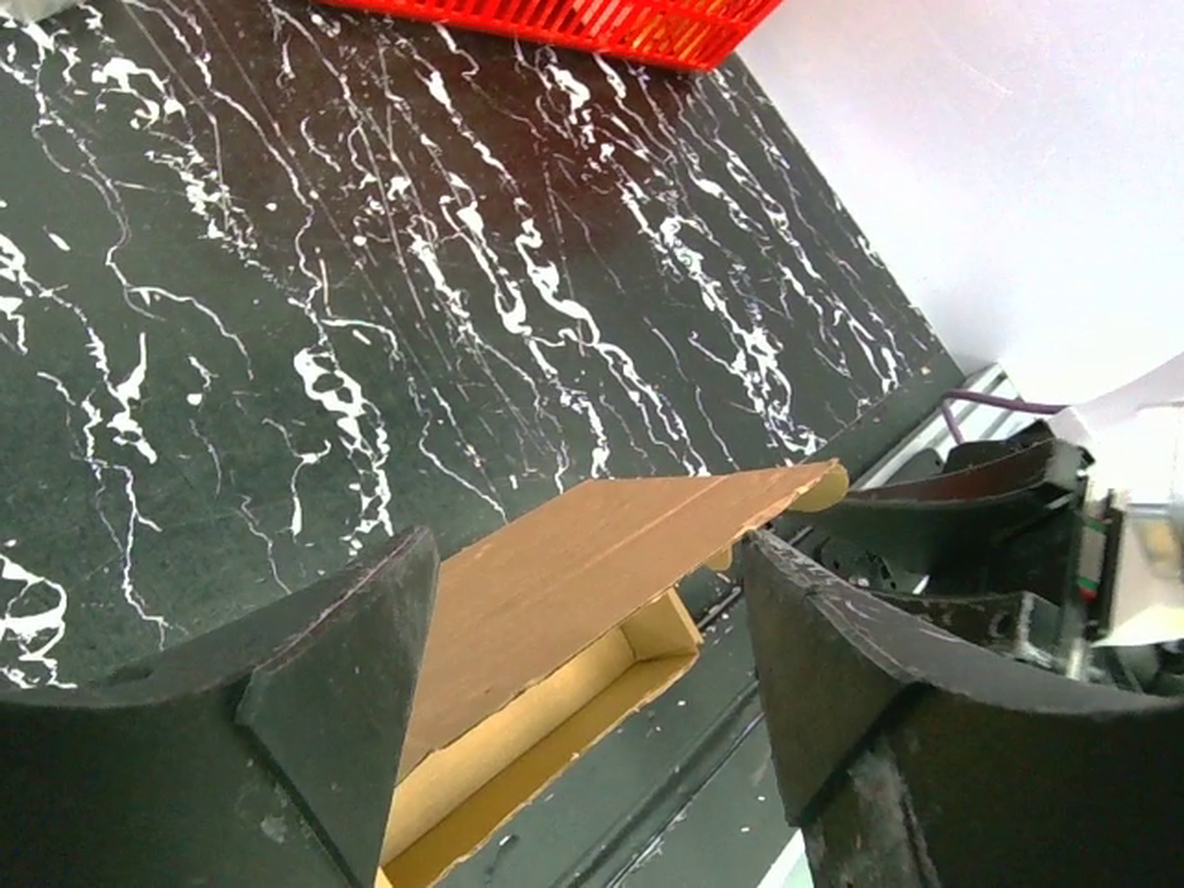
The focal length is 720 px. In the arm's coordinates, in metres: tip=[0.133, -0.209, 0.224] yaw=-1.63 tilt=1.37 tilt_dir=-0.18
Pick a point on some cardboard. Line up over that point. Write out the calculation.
Cardboard: pixel (561, 624)
Spot straight below the gripper: (344, 688)
Offset right in the image ~ 0.030 m
Offset up in the image ~ 0.001 m
Image right, in the arm's axes = (cos(yaw), sin(yaw)) = (cos(-1.63), sin(-1.63)) = (-0.059, -0.998)
Image up, in the arm's axes = (-sin(yaw), cos(yaw)) = (0.998, -0.059)
Move = offset right * image right + offset up * image up = 0.030 * (-0.059, -0.998) + 0.001 * (0.998, -0.059) = (-0.001, -0.030) m
New position = tip + move = (0.133, -0.209) + (-0.001, -0.030) = (0.132, -0.239) m
Distance to move = sqrt((-0.001)**2 + (-0.030)**2) = 0.030 m
Lined up before moving (within 0.02 m)? 0.030 >= 0.02, so no
